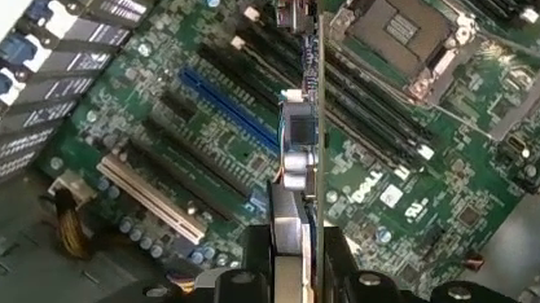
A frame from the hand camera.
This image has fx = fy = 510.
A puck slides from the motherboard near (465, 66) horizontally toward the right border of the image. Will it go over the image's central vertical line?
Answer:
no
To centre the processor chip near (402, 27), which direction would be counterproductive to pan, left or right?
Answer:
left
